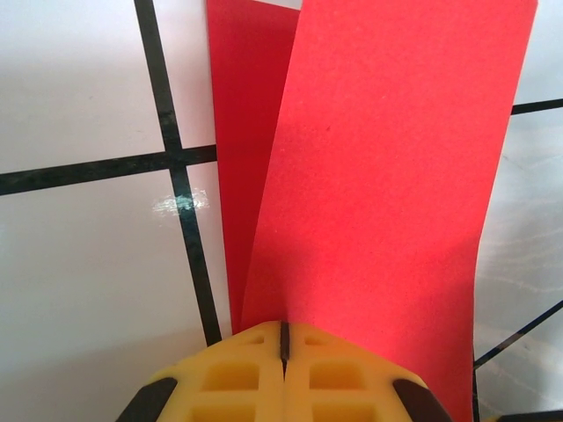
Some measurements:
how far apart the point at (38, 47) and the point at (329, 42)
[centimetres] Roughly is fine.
6 centimetres
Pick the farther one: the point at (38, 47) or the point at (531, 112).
The point at (531, 112)
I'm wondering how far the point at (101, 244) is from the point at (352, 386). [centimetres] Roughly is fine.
6 centimetres
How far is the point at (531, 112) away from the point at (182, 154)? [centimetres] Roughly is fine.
15 centimetres
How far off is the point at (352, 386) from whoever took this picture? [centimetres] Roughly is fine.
7 centimetres
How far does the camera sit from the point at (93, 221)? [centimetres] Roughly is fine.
7 centimetres
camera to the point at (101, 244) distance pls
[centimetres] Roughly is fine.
7 centimetres
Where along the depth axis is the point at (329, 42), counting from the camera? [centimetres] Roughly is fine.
8 centimetres
